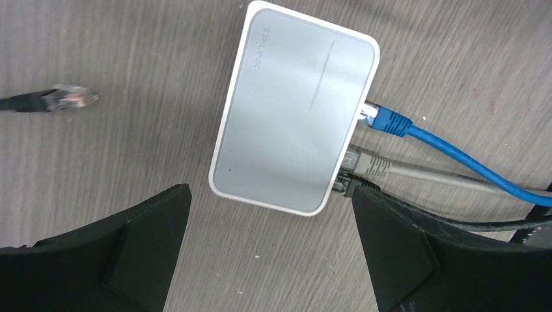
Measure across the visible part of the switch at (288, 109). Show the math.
Actual size ≈ 10.3 cm
Edges: (258, 205), (318, 18)
Size in pixels = sqrt((318 - 258)^2 + (205 - 18)^2) = 196 px
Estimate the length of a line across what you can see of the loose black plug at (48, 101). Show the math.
Actual size ≈ 1.1 cm
Edges: (47, 90), (50, 112)
Size in pixels = sqrt((50 - 47)^2 + (112 - 90)^2) = 22 px
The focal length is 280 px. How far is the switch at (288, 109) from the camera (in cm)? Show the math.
Distance from the camera = focal length * actual size / size in pixels = 280 * 10.3 / 196 = 14.7 cm
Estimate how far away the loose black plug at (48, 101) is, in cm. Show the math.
Distance from the camera = focal length * actual size / size in pixels = 280 * 1.1 / 22 = 14.0 cm
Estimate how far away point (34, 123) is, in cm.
16.3
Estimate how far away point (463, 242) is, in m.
0.072
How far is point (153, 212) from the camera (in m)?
0.105
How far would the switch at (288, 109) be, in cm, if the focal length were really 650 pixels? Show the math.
Distance from the camera = focal length * actual size / size in pixels = 650 * 10.3 / 196 = 34.2 cm
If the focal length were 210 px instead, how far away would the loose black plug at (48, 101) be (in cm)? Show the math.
Distance from the camera = focal length * actual size / size in pixels = 210 * 1.1 / 22 = 10.5 cm
